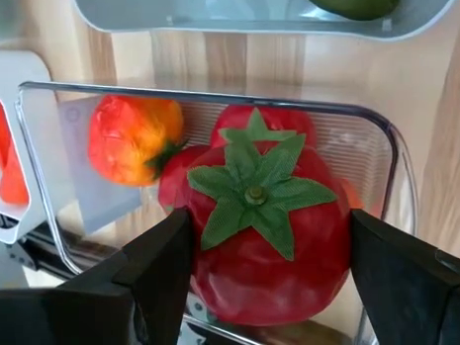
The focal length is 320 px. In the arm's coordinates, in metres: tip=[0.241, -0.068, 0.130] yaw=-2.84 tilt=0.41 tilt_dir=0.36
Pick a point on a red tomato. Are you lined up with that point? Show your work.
Red tomato: at (282, 119)
Going straight down, the gripper lands at: (270, 226)
Gap right in the image ≈ -0.021 m, after correcting for the viewing angle (in raw pixels, the point is right of the landing spot)
Gap up in the image ≈ 0.020 m
Image right, in the arm's axes = (cos(yaw), sin(yaw)) = (cos(-2.84), sin(-2.84)) = (-0.955, -0.297)
Image up, in the arm's axes = (-sin(yaw), cos(yaw)) = (0.297, -0.955)
Move = gap right * image right + gap up * image up = -0.021 * (-0.955, -0.297) + 0.020 * (0.297, -0.955) = (0.026, -0.013) m
Target = tip + move = (0.241, -0.068) + (0.026, -0.013) = (0.267, -0.081) m
Length of the move = sqrt(0.026^2 + (-0.013)^2) = 0.029 m
Lined up (within 0.02 m)? 0.029 >= 0.02, so no
